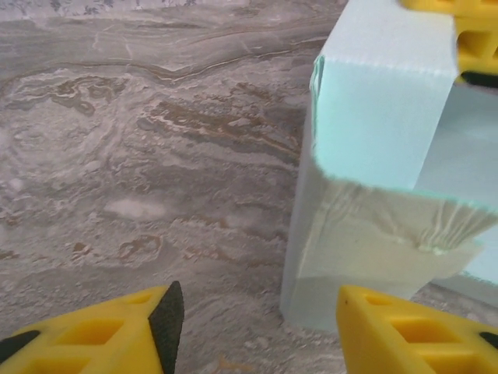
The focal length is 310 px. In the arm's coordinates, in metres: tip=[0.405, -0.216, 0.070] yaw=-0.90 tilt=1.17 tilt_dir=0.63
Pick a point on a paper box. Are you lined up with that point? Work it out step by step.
Paper box: at (373, 132)
Where the gripper would land if lowered vertically: (245, 346)
Gap right in the image: about 0.033 m
Gap up in the image: about 0.042 m
Image right, in the arm's axes = (cos(yaw), sin(yaw)) = (cos(-0.90), sin(-0.90)) = (0.622, -0.783)
Image up, in the arm's axes = (-sin(yaw), cos(yaw)) = (0.783, 0.622)
Move = gap right * image right + gap up * image up = 0.033 * (0.622, -0.783) + 0.042 * (0.783, 0.622) = (0.053, 0.000) m
Target = tip + move = (0.405, -0.216) + (0.053, 0.000) = (0.458, -0.216) m
Length of the move = sqrt(0.053^2 + 0.000^2) = 0.053 m
Lined up (within 0.02 m)? 0.053 >= 0.02, so no
